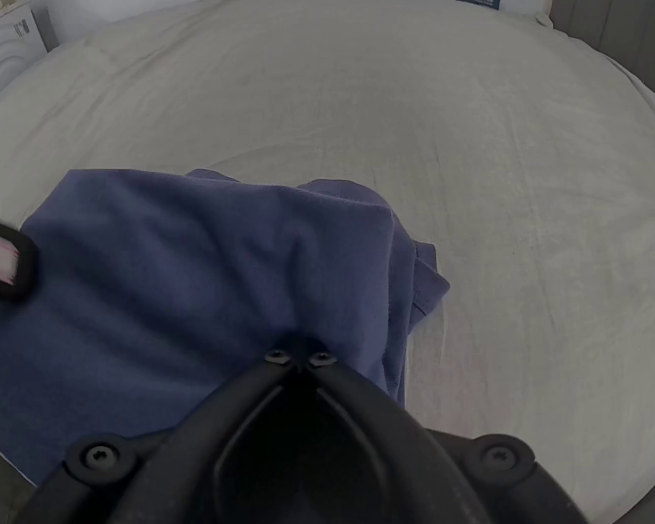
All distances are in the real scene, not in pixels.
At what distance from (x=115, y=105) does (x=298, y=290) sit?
1.015 feet

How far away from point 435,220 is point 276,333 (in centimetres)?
11.0

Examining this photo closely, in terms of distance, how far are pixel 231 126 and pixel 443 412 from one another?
0.23 meters

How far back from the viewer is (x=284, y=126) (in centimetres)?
20.2

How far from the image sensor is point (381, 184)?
17.5 centimetres

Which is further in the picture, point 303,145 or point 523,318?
point 303,145

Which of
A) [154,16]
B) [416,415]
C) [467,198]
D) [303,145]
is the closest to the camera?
[416,415]

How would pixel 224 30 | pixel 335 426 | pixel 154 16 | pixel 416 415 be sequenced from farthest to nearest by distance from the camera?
pixel 154 16, pixel 224 30, pixel 416 415, pixel 335 426

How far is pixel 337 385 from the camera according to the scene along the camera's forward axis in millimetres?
82

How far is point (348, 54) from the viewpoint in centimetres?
27.2

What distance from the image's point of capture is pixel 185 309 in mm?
122

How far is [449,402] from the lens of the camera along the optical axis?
11.6 centimetres

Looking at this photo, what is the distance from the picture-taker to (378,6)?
1.418 ft

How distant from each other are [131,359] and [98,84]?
402 millimetres

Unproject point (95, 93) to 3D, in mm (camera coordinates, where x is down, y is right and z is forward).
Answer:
(-213, -306, 249)

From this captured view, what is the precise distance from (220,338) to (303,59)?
0.30m

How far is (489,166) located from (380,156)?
85mm

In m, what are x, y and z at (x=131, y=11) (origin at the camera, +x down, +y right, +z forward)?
(-0.996, -0.789, 0.664)

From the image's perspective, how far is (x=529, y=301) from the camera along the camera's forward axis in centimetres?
13.7

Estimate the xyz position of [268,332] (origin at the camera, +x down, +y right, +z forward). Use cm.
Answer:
(3.1, -2.4, 11.9)

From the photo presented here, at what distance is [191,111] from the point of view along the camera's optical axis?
0.708 feet

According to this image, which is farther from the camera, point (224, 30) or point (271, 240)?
point (224, 30)

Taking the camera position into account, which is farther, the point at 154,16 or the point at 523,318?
the point at 154,16
